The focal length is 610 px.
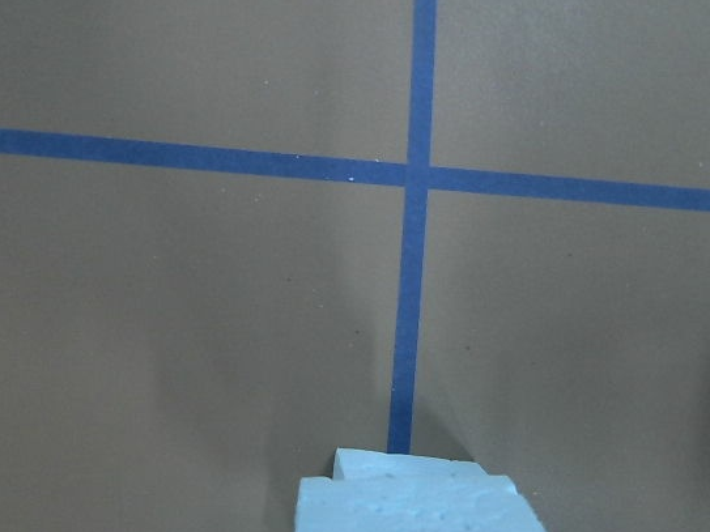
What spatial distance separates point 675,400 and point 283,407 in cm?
17.8

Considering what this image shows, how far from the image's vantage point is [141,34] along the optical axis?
25.4cm

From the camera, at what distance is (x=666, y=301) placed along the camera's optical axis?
0.273 m

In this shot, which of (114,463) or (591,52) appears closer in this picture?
(114,463)

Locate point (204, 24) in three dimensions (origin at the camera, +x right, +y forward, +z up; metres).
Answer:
(-0.062, 0.256, 0.100)

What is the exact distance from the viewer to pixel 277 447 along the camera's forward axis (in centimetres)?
25.6

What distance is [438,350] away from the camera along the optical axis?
0.864 feet

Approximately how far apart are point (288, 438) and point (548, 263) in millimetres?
137

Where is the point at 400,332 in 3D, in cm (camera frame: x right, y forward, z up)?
(2.0, 26.2, -2.9)

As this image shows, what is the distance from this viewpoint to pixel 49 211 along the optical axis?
249mm

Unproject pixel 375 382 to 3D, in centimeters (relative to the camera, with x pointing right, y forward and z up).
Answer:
(0.9, 26.1, -5.0)

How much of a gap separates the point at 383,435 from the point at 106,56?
19.5 centimetres

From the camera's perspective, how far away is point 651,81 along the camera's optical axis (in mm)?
274

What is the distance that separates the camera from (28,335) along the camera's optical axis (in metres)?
0.247

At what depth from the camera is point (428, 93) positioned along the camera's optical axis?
10.41 inches

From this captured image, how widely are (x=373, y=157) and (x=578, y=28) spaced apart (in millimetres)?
111

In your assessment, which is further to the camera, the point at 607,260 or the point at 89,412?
the point at 607,260

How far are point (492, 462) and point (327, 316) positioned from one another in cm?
9.7

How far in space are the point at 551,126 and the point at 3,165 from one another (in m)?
0.230

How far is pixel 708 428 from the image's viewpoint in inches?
10.80
